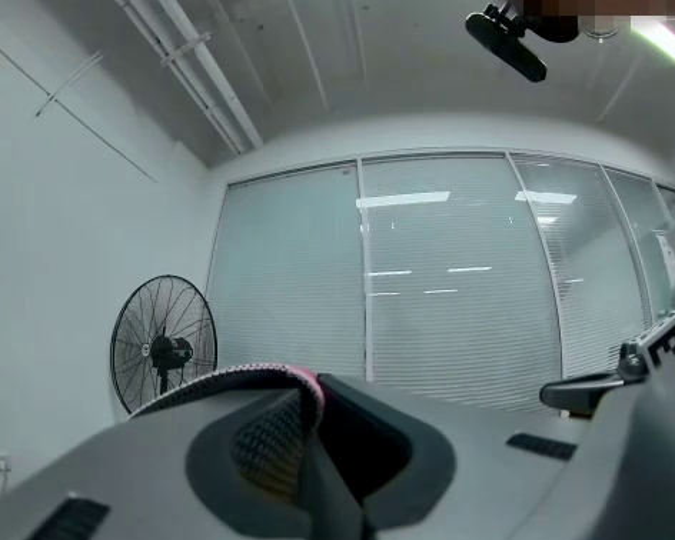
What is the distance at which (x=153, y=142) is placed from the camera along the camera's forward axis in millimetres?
1010

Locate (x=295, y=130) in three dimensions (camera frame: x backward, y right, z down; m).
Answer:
(-1.556, -0.314, -1.134)

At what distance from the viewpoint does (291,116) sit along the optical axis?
5.347ft

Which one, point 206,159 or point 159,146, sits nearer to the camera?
point 159,146

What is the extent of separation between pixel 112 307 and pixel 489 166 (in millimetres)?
2360

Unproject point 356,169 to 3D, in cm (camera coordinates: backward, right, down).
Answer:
(-136.2, 13.7, -66.3)

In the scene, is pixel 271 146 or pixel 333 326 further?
pixel 271 146

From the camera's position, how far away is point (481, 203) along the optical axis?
3.791ft

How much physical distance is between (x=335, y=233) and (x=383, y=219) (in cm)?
28.9

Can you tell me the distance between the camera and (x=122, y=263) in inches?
32.63

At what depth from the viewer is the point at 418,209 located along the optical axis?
3.951ft

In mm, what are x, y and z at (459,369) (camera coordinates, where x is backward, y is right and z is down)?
(-920, 588, 462)

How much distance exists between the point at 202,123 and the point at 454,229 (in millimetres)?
2136

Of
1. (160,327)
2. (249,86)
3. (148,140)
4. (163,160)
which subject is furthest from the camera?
(249,86)

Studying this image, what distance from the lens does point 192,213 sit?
1384 mm

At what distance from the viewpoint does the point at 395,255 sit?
1.145 metres

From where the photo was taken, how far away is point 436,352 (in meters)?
0.964

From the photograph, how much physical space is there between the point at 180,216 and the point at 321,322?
1.223 m

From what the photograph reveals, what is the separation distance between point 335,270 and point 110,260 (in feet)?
4.005

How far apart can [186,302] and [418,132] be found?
70.56 inches

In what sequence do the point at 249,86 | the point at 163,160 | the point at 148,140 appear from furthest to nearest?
the point at 249,86, the point at 163,160, the point at 148,140

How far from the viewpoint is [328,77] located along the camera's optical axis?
165.2cm

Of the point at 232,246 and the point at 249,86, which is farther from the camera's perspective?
the point at 249,86
